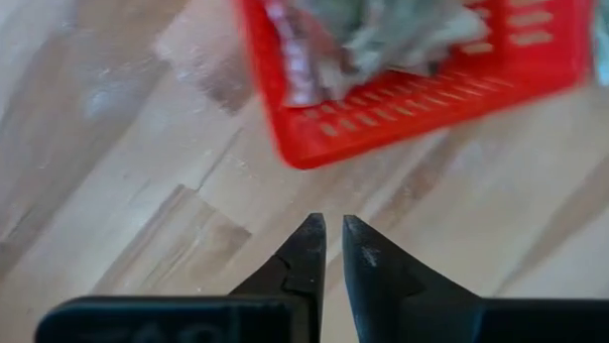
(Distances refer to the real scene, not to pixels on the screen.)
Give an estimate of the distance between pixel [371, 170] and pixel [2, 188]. 16.8 centimeters
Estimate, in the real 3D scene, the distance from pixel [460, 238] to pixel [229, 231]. 13.3 centimeters
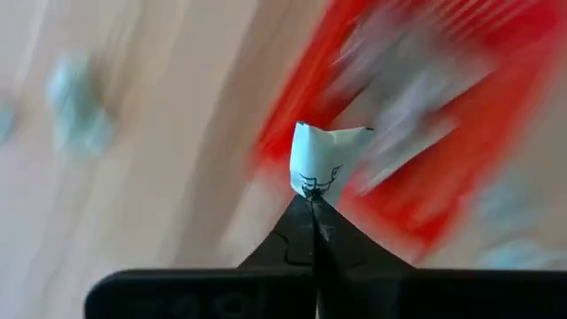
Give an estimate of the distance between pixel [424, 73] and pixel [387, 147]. 5.8 centimeters
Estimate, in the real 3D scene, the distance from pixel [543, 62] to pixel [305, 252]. 23.2 centimeters
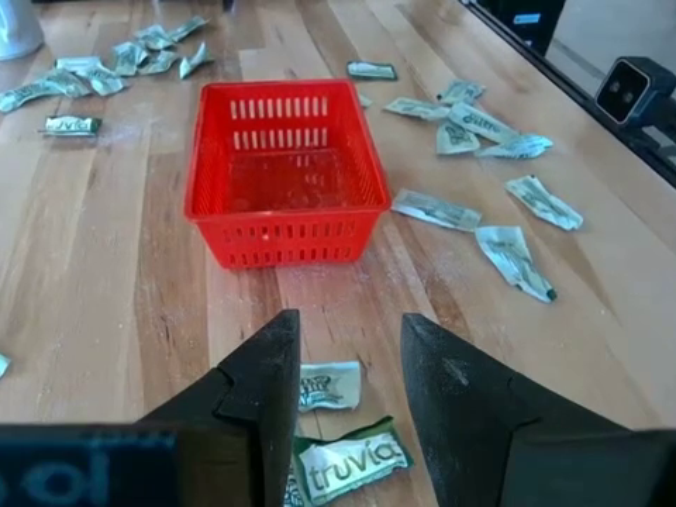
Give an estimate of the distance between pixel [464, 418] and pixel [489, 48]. 55.6 centimeters
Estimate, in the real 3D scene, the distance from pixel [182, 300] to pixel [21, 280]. 10.6 centimeters
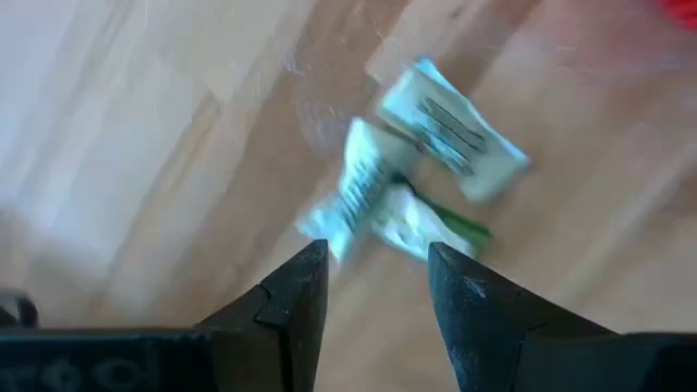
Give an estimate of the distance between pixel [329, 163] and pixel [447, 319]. 9.2 centimeters
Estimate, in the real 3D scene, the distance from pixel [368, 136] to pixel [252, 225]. 7.1 centimeters
